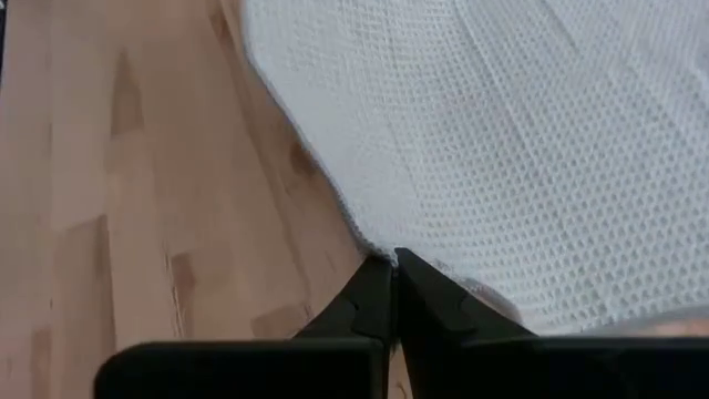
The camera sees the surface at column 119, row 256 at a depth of 0.252 m.
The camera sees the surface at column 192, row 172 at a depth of 0.274 m.
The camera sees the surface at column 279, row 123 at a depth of 0.283 m.
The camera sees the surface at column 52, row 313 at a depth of 0.240 m.
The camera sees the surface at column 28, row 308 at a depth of 0.243 m.
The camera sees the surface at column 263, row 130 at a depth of 0.282 m.
